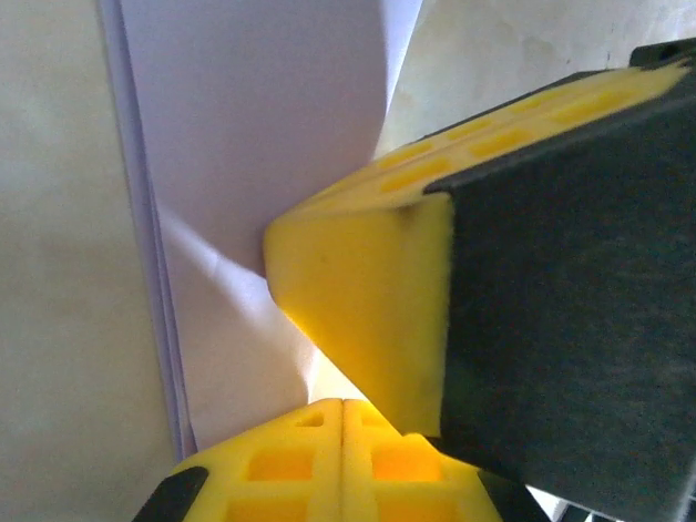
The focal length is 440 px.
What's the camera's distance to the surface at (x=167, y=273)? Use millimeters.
68 mm.
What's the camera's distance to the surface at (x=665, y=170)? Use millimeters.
41 mm.
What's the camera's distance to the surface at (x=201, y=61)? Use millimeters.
65 mm.
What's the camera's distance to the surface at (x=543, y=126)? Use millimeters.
54 mm.
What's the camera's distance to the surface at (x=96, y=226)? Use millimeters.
60 mm.
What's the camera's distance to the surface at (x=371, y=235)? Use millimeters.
52 mm.
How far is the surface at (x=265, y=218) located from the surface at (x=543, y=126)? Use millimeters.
47 mm.
